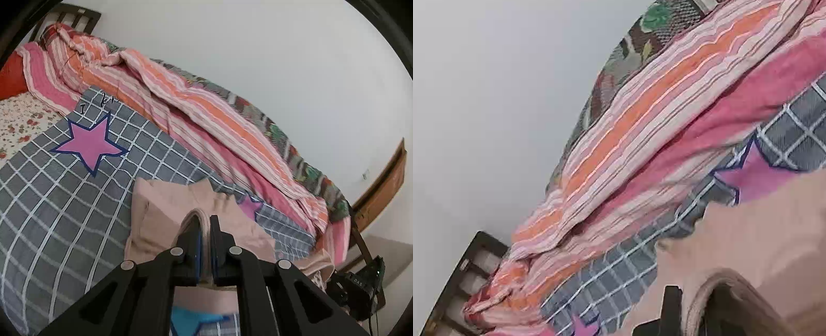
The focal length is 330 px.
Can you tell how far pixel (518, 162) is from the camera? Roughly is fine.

About 39 inches.

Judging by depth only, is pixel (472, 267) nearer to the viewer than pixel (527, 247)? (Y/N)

N

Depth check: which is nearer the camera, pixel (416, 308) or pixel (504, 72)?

The nearer one is pixel (504, 72).

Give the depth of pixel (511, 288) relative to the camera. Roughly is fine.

Estimated at 34 inches.

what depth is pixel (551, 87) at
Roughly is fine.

Maybe 31 inches.

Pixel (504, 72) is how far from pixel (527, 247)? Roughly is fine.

Estimated: 18 inches.

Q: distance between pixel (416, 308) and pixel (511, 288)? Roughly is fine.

Best guess: 22 inches.

